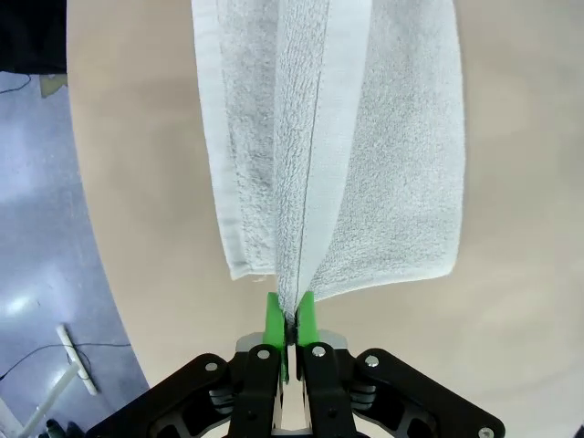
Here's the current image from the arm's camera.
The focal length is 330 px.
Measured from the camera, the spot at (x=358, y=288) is 228 mm away.
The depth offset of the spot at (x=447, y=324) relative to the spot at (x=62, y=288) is -1109 mm.
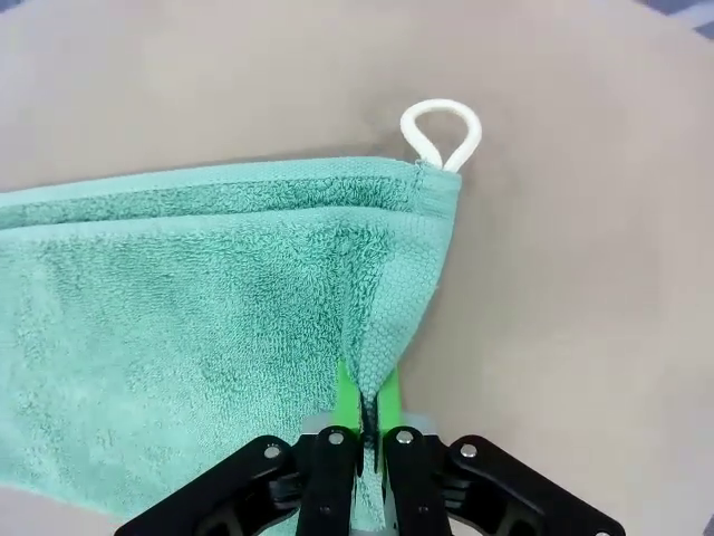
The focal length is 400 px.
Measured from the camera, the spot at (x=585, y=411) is 190 mm away.
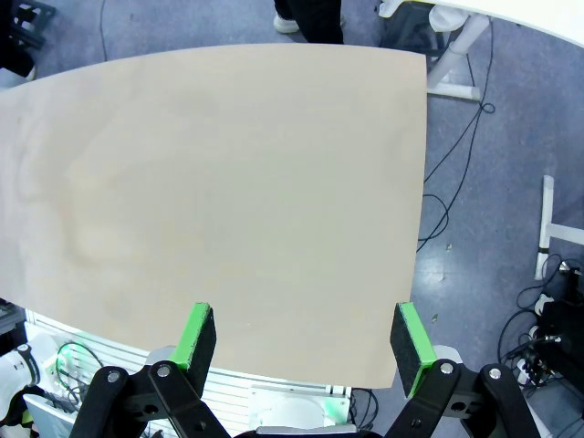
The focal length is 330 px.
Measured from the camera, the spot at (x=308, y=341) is 557 mm away.
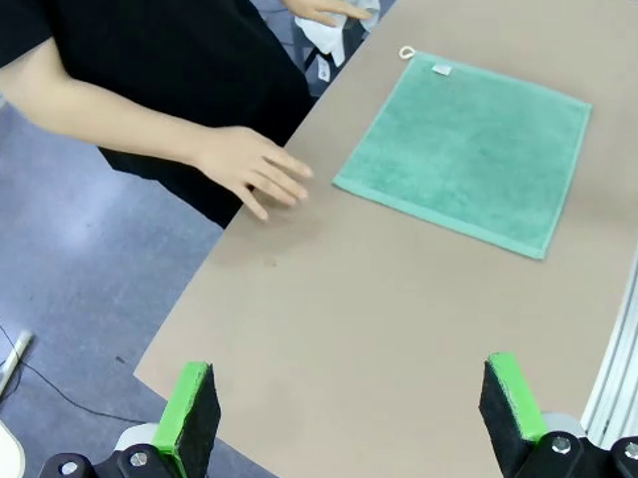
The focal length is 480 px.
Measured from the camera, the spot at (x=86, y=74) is 618 mm away.
